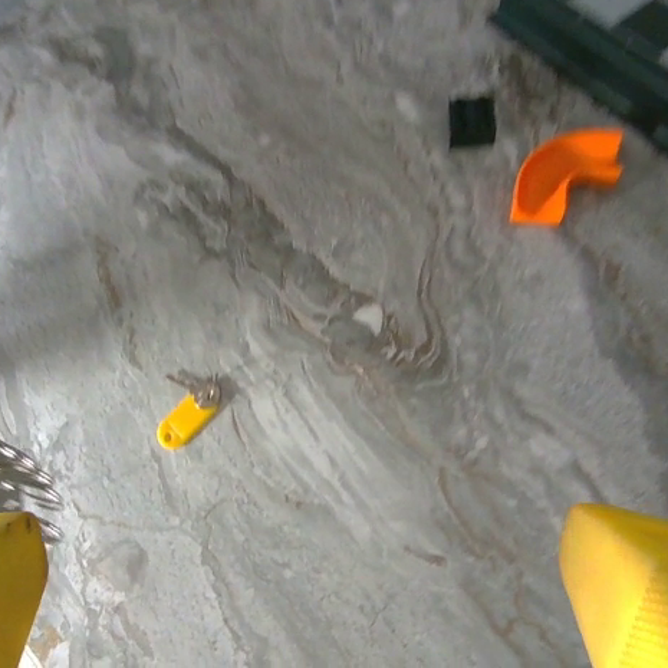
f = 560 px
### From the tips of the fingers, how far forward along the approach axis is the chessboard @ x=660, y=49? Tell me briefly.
Approximately 0.330 m.

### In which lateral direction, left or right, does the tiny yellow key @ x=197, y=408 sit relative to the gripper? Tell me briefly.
Left, as far as I can tell.

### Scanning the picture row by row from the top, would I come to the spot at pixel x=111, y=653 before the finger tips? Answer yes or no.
No.

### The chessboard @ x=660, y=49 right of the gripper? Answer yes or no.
Yes

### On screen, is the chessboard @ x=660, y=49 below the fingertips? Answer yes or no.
No.

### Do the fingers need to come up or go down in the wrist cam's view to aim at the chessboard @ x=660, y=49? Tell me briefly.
In the picture, up.

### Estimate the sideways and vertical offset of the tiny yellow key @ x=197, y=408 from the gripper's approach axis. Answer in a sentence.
Move the gripper 0.065 m left and 0.135 m down.

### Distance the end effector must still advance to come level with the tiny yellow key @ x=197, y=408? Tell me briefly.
Something like 0.240 m.

